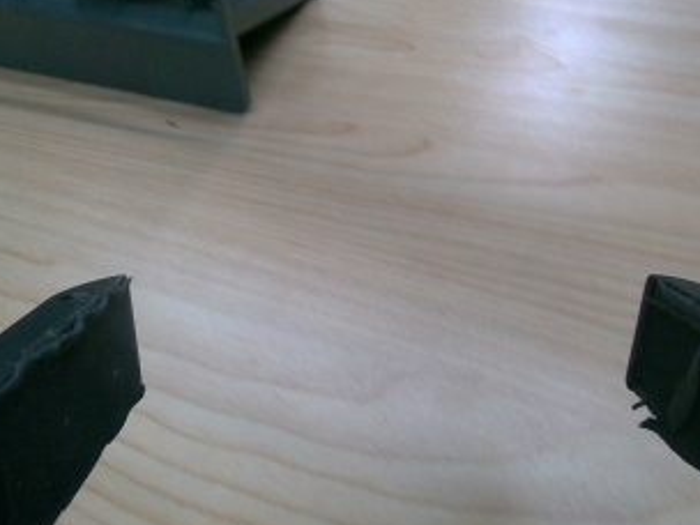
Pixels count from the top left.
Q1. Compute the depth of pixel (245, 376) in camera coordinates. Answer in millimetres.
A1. About 159 millimetres from the camera.

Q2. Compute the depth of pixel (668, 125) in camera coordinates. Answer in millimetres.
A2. About 206 millimetres from the camera.

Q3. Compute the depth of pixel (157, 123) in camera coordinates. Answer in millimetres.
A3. About 218 millimetres from the camera.

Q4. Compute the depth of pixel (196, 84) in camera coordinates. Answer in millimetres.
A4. About 209 millimetres from the camera.

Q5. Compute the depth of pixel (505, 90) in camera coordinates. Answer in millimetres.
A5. About 219 millimetres from the camera.

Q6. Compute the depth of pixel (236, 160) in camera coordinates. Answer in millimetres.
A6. About 205 millimetres from the camera.

